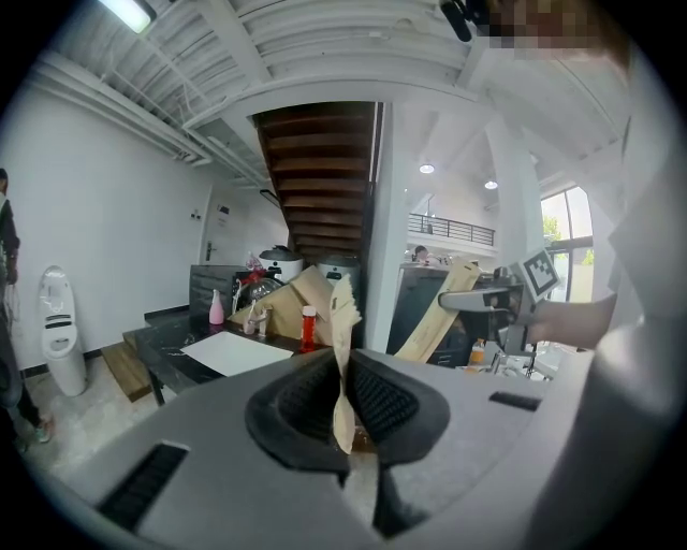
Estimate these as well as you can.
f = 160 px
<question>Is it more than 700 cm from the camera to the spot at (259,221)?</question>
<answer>Nope</answer>
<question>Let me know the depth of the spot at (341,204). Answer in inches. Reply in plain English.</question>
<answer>The spot at (341,204) lies at roughly 85.6 in from the camera.</answer>
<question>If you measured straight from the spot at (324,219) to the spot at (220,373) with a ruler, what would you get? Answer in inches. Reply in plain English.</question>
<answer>As the crow flies, the spot at (324,219) to the spot at (220,373) is 92.5 in.</answer>
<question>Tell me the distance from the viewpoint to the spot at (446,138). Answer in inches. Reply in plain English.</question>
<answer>Relative to the camera, the spot at (446,138) sits at a depth of 74.9 in.</answer>
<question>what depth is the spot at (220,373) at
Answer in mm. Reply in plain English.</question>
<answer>The range from the camera to the spot at (220,373) is 428 mm.</answer>
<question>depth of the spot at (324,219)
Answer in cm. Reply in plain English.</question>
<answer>In camera coordinates, the spot at (324,219) has a depth of 245.6 cm.</answer>
